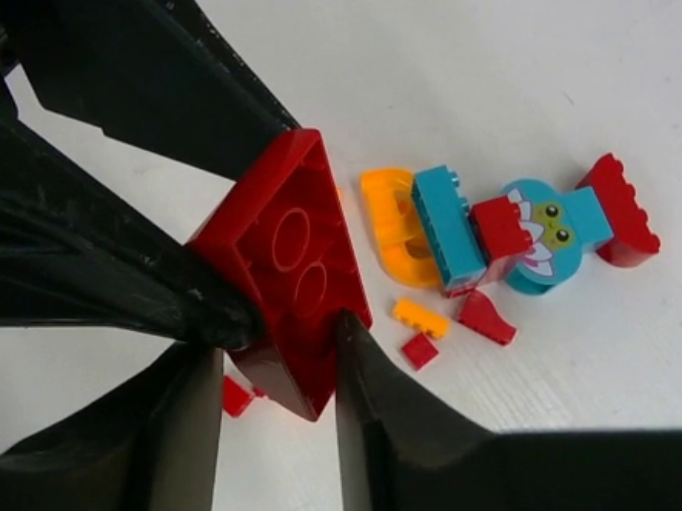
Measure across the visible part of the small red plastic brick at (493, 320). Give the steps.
True size: about 3.2 cm
Edges: (464, 304), (515, 332)
Apparent size = sqrt((515 - 464)^2 + (332 - 304)^2) = 58 px
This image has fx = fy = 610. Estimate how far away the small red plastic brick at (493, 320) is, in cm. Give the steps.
Depth = focal length * true size / apparent size = 610 * 3.2 / 58 = 33.7 cm
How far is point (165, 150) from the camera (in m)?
0.15
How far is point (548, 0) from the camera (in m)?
0.41
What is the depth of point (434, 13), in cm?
42.0
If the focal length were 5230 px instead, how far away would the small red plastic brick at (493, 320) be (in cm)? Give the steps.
Depth = focal length * true size / apparent size = 5230 * 3.2 / 58 = 288.6 cm
